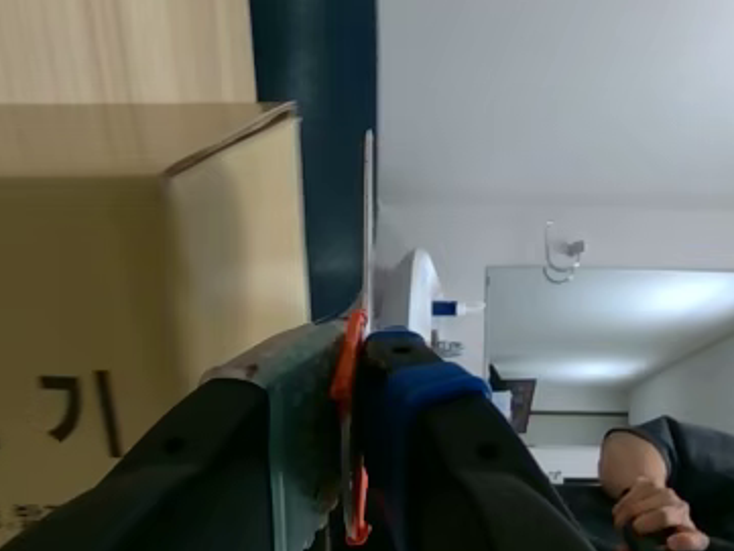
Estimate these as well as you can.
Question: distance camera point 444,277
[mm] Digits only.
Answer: 2788

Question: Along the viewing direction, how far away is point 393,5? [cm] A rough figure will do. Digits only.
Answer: 178

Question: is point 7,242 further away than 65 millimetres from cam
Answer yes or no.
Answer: Yes.

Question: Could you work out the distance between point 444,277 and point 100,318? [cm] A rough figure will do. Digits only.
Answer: 265

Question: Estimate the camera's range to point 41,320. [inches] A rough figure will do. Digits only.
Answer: 7

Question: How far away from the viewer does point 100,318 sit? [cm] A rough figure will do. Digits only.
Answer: 16

